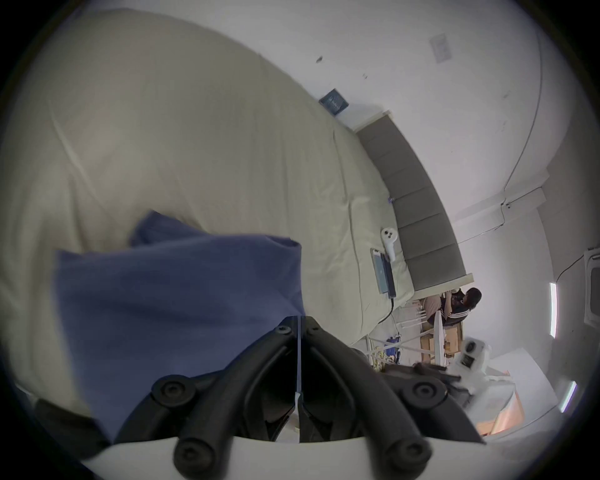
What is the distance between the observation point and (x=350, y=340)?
0.336 metres

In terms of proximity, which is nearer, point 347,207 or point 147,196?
point 147,196

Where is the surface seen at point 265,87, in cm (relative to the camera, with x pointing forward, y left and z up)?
(42.4, 11.2, 49.2)

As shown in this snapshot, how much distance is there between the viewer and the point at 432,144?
1160 mm

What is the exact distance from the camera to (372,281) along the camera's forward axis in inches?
19.95

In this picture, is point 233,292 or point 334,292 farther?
point 334,292

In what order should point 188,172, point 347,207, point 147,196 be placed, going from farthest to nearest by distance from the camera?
point 347,207 > point 188,172 > point 147,196

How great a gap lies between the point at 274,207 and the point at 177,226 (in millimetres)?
158

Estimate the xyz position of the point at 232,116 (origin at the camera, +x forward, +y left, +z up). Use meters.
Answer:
(0.269, 0.128, 0.237)

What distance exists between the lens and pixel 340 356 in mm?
63

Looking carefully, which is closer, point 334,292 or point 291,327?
point 291,327

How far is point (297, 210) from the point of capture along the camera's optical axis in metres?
0.330

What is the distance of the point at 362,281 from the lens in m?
0.448

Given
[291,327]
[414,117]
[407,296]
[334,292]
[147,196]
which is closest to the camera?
[291,327]

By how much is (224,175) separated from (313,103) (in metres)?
0.858

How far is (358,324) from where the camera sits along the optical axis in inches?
14.83

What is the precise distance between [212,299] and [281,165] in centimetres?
27.9

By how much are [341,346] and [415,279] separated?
925 mm

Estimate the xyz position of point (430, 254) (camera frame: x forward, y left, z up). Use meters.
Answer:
(0.757, -0.673, -0.071)

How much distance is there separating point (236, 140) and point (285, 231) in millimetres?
180

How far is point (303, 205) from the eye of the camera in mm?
348

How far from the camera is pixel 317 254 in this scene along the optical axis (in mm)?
336

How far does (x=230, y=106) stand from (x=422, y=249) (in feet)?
3.237
